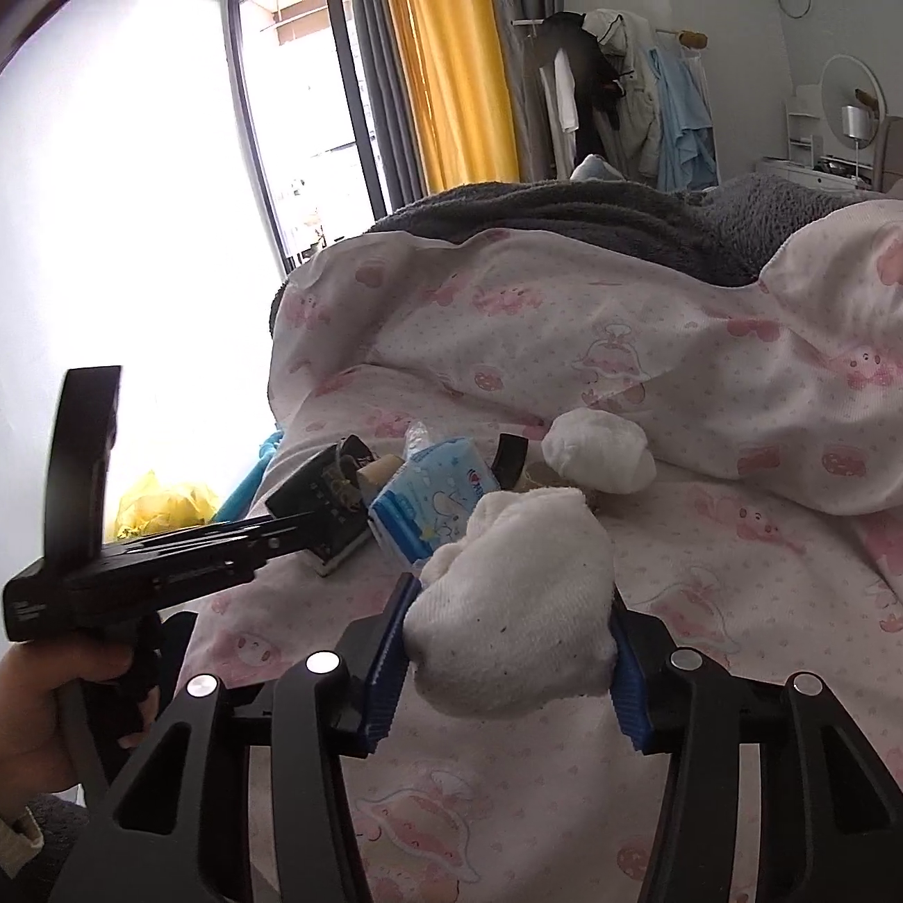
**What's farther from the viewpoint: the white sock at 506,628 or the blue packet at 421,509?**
The blue packet.

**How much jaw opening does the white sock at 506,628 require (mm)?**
48 mm.

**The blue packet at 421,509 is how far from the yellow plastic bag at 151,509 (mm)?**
1064 mm.

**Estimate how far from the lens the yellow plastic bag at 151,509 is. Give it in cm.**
81.9 cm.

